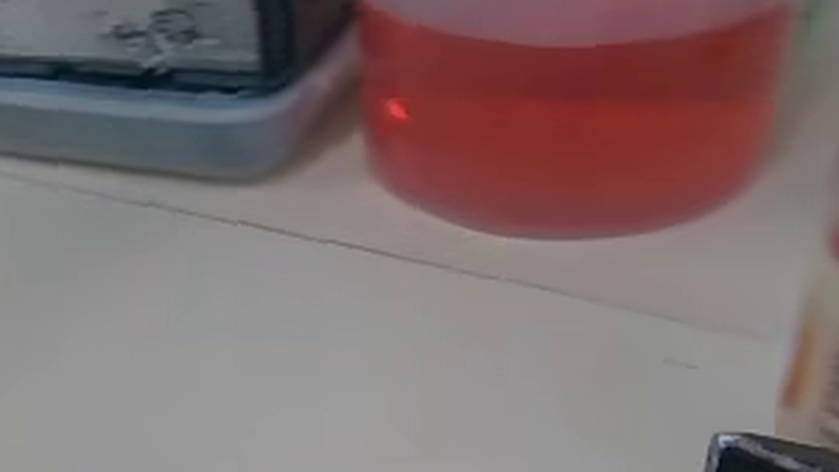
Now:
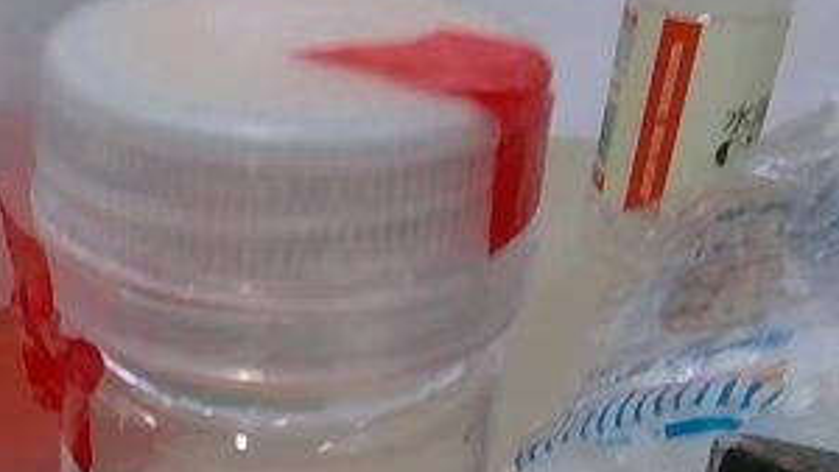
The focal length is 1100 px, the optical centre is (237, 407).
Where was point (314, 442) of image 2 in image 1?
out of view
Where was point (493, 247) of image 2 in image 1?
moved
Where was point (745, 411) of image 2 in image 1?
out of view
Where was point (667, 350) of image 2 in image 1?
out of view
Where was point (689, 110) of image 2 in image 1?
out of view
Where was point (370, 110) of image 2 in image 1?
out of view
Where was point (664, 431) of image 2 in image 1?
out of view
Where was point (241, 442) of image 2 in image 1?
out of view
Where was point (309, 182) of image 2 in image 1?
out of view
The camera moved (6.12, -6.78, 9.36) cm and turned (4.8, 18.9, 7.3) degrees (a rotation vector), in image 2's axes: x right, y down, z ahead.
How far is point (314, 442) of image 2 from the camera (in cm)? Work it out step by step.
In image 1: out of view, so can't triangulate
Estimated depth ≈ 8.0 cm
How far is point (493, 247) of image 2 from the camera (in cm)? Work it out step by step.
In image 1: it moved, so can't triangulate
Estimated depth ≈ 6.9 cm
